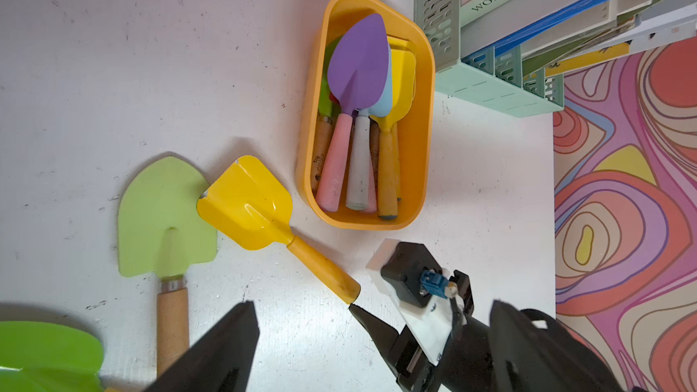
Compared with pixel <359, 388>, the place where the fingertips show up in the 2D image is higher.
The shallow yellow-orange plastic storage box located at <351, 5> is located 31cm from the end effector's fingertips.
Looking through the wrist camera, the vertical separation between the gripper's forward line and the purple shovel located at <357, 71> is 3cm up.
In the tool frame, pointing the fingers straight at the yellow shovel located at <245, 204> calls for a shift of 13cm left and 8cm down.
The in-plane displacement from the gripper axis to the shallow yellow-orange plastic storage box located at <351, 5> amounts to 2cm left and 10cm up.
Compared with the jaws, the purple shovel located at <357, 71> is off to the left.
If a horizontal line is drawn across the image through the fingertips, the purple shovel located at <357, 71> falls above it.
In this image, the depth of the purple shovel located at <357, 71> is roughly 32cm.
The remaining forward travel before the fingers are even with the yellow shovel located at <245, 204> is 17cm.
